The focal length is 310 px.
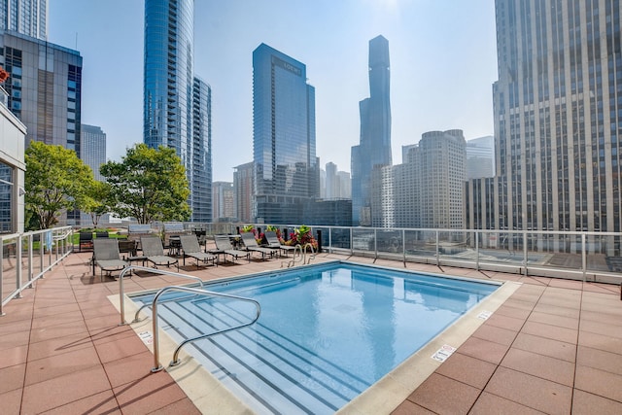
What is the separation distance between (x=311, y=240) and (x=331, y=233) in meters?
0.85

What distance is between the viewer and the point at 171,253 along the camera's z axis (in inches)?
476

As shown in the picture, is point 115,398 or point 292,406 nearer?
point 115,398

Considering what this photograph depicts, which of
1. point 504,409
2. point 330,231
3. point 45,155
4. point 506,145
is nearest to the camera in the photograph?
point 504,409

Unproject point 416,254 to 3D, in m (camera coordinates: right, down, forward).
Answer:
(3.28, 1.45, 9.71)

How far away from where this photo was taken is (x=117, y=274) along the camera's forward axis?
8055 millimetres

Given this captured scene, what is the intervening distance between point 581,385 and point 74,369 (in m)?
4.73

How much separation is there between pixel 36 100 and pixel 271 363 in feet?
225

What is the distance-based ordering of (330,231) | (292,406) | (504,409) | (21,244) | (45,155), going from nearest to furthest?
(504,409) → (292,406) → (21,244) → (330,231) → (45,155)

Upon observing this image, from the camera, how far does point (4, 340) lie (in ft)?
12.3

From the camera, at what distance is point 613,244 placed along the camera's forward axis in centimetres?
708

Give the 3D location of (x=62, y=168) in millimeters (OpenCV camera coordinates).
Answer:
(-14526, -2274, 18250)

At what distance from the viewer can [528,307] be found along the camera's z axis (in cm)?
506

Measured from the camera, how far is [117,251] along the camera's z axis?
810 cm

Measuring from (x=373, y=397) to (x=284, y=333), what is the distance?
2.48 metres

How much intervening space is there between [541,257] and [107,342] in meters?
9.02

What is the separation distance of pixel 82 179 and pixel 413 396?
22365 mm

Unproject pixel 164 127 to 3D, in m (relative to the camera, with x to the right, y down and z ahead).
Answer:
(-36.28, -19.77, 77.38)

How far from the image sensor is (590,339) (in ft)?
12.3

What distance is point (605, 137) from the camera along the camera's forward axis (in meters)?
68.6

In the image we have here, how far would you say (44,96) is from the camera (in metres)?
52.9

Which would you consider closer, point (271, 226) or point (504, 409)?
point (504, 409)

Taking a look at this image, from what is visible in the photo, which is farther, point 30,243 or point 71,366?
point 30,243
